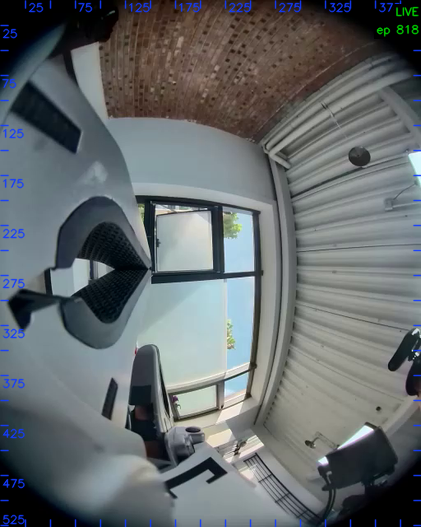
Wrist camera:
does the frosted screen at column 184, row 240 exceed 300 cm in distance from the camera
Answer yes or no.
No

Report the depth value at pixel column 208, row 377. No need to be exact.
Roughly 159 cm

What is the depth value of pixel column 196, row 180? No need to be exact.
Roughly 114 cm

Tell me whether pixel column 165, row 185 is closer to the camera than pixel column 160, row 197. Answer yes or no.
Yes

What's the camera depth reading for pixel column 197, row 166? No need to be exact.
Roughly 115 cm

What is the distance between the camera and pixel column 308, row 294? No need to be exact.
Roughly 136 cm

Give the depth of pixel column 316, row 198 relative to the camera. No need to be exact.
Roughly 116 cm

